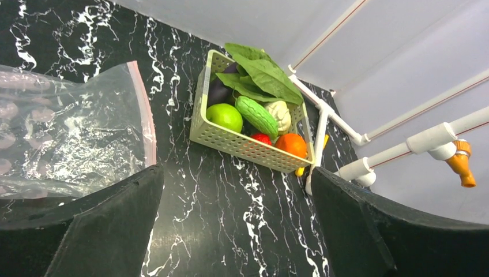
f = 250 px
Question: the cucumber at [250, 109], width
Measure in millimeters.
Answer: 43 millimeters

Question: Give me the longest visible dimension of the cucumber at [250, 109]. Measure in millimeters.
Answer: 116 millimeters

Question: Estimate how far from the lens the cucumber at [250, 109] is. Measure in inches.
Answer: 20.3 inches

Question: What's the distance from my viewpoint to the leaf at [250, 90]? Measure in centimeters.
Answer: 54.3 centimeters

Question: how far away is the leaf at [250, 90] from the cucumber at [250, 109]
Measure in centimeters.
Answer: 5.1 centimeters

